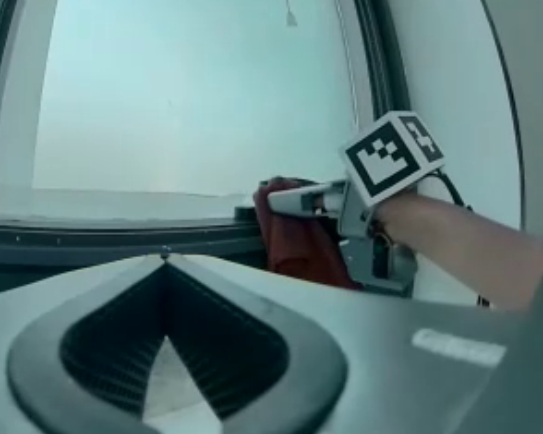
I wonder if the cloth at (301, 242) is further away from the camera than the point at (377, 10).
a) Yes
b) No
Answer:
b) No
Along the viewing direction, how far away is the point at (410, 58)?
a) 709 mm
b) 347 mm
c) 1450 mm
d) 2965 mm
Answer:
a) 709 mm
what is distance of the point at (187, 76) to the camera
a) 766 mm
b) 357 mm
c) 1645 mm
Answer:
b) 357 mm
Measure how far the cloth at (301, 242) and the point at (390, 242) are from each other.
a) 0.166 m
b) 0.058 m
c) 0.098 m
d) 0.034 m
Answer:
c) 0.098 m
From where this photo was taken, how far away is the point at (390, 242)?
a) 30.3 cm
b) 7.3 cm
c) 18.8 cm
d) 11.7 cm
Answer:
a) 30.3 cm
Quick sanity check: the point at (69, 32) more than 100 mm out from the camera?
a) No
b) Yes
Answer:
b) Yes
